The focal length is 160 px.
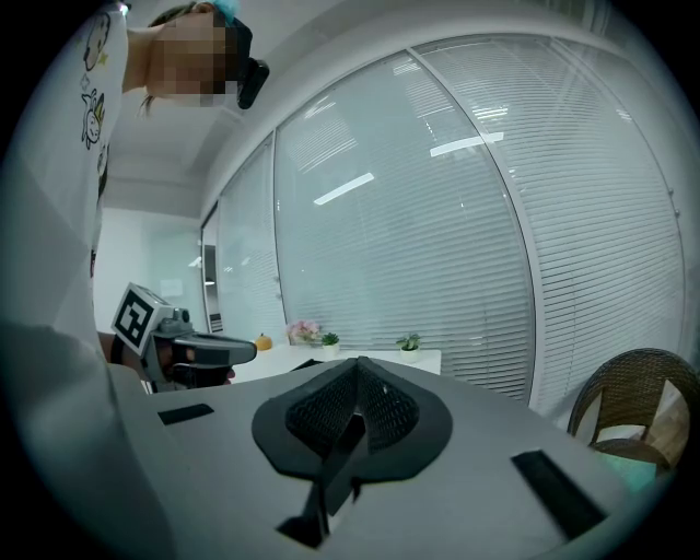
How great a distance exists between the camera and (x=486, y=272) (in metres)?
0.42

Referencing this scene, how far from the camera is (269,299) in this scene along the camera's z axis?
0.95m

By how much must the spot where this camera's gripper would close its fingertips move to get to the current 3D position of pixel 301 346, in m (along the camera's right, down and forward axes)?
(-0.257, 0.309, 0.698)

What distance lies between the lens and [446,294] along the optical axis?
0.48m

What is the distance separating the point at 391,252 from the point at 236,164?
1801mm

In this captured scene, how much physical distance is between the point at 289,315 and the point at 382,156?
34.95 inches

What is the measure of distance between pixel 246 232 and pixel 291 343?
0.90 meters

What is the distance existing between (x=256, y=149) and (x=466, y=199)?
161.7cm

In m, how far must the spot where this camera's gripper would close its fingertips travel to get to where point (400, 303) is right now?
0.49

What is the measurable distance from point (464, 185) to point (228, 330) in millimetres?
2069

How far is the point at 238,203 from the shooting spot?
4.060 ft

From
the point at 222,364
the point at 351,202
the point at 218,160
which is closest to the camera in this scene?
the point at 222,364

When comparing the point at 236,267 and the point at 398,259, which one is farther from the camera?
the point at 236,267

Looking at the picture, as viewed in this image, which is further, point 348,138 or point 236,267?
point 236,267

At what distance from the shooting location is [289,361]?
0.61m

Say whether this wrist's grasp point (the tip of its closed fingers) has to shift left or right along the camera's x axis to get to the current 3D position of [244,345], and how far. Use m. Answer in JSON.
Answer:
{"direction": "left", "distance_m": 0.130}

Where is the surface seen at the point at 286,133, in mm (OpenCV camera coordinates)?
(-474, -1025, 922)

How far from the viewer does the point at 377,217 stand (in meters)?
0.60

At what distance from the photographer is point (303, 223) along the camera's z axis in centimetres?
80.2

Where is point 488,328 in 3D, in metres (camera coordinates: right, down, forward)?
(0.421, 0.161, 0.415)

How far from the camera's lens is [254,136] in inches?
44.44

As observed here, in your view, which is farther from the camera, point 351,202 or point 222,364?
point 351,202

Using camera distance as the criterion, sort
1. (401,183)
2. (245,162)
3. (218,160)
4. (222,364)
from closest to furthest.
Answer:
(222,364)
(401,183)
(245,162)
(218,160)

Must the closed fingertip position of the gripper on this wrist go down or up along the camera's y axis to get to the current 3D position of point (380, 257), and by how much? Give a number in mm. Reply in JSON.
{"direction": "up", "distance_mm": 123}

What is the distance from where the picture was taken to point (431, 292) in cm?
51.0

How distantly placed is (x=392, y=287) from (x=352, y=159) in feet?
1.93

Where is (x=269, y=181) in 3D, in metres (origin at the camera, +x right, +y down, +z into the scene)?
(-0.566, -0.657, 0.975)
